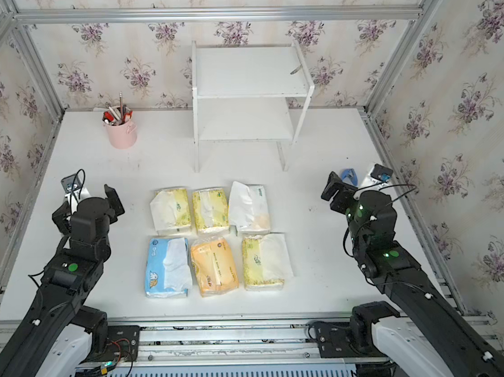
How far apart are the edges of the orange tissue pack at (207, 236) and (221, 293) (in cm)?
14.1
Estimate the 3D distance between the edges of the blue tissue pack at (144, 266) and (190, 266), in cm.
11.4
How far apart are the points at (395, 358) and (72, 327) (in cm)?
59.9
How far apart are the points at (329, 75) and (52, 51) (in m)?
0.946
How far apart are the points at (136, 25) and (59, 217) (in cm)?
61.6
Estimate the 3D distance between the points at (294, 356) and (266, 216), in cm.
32.3
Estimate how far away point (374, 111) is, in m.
1.255
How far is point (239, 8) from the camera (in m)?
0.988
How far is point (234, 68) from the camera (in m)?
0.855
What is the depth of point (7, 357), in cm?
45.0
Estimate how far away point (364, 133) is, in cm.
117.5
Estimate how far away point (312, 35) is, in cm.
105.6
